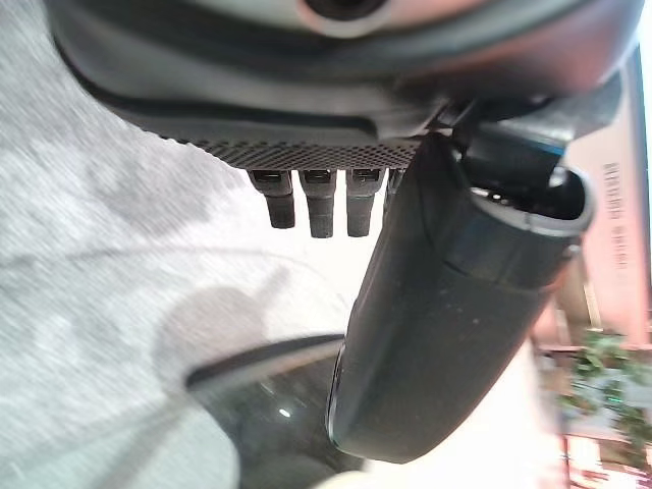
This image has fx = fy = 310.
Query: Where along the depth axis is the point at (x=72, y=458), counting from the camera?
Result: Roughly 0.144 meters.
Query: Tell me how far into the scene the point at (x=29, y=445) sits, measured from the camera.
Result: Roughly 0.135 meters.
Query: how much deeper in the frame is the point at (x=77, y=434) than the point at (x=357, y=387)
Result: Roughly 0.073 meters.
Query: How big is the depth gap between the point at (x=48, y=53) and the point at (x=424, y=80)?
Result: Roughly 0.117 meters.
